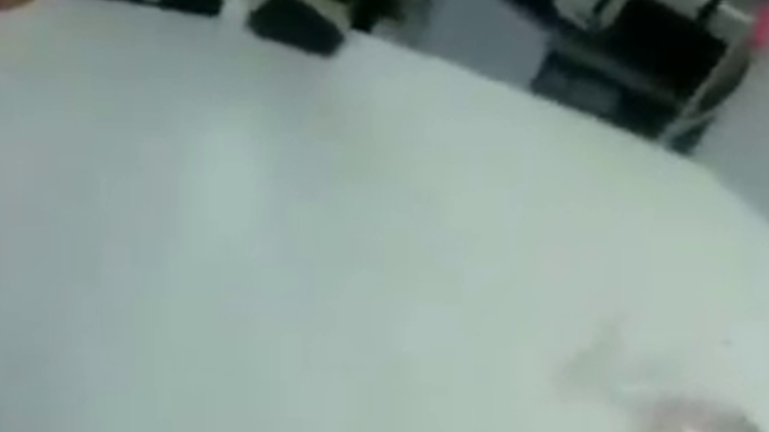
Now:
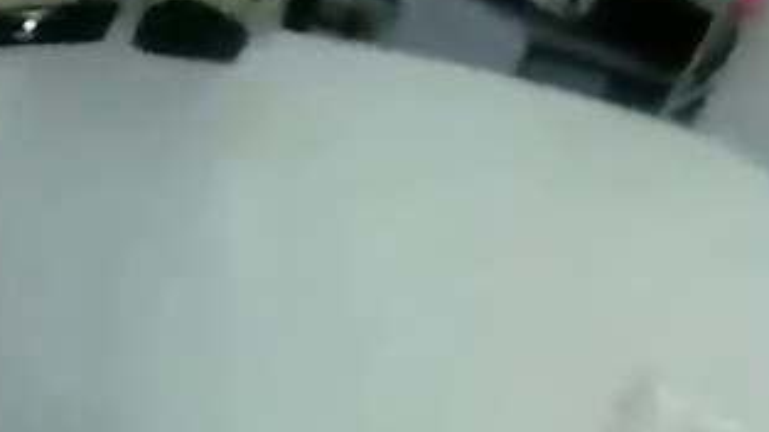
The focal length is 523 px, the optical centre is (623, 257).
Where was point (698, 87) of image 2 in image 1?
[701, 115]
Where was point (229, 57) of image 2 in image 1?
[323, 54]
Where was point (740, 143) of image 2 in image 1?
[734, 177]
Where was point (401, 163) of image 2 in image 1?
[460, 163]
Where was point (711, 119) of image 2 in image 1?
[709, 149]
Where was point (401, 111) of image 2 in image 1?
[456, 120]
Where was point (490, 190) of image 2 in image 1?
[521, 192]
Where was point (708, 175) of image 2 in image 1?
[690, 201]
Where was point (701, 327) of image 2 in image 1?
[657, 309]
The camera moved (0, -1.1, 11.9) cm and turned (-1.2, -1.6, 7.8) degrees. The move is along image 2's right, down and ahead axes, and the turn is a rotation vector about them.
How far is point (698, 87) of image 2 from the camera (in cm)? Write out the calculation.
Same point in image 1: (701, 115)
Lens distortion: too large to triangulate
Depth ~ 269.8 cm
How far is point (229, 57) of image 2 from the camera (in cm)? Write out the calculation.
Same point in image 1: (323, 54)
Lens distortion: too large to triangulate
Depth ~ 27.3 cm
